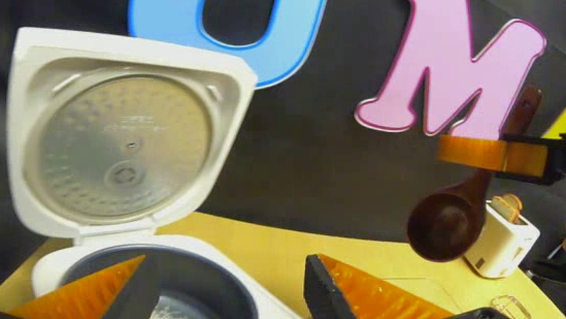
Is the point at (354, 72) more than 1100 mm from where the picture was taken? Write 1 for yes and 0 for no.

0

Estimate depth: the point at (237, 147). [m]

0.579 m

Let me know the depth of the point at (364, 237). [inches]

31.0 in

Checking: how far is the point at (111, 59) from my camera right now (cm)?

21.5 cm

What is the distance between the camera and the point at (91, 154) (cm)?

26.7 cm

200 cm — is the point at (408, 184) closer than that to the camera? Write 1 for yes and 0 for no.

1

